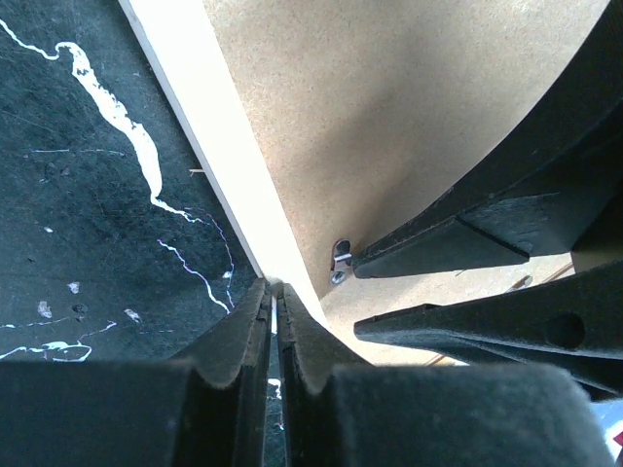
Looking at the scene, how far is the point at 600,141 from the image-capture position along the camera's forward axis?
10.0cm

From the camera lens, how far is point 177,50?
0.331ft

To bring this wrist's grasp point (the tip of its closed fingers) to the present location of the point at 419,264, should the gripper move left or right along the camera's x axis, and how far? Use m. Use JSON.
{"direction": "right", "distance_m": 0.054}

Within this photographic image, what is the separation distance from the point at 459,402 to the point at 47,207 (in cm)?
12.1

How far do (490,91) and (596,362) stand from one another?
0.334 ft

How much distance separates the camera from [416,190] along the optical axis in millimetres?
173

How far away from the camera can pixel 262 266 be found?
13.9 cm

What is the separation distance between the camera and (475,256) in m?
0.154

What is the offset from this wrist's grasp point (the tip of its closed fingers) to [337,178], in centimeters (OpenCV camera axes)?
(2.3, -3.8, 0.1)

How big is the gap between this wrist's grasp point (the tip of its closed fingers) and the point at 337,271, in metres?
0.035

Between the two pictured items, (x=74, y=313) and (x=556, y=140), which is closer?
(x=556, y=140)

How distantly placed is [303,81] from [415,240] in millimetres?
63

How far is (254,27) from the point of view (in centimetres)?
11.0

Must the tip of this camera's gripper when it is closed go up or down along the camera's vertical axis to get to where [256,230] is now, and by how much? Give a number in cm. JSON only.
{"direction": "up", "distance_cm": 2.0}

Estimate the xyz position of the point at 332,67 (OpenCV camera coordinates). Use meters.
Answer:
(0.006, -0.050, 0.127)

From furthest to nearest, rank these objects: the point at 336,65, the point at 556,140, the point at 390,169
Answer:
the point at 390,169, the point at 336,65, the point at 556,140

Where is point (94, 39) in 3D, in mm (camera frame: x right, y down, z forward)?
(-54, -48, 101)

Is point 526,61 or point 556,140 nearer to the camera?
point 556,140

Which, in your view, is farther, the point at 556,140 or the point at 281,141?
the point at 281,141

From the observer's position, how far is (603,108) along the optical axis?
93 millimetres

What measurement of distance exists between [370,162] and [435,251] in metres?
0.039

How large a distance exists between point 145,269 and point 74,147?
4.8cm

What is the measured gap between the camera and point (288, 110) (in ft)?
0.417

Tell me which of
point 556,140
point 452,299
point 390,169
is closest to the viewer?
point 556,140

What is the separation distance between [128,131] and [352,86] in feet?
0.229

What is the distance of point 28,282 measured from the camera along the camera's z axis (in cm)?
12.1

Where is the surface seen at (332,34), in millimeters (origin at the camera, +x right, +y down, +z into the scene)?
(6, -57, 122)
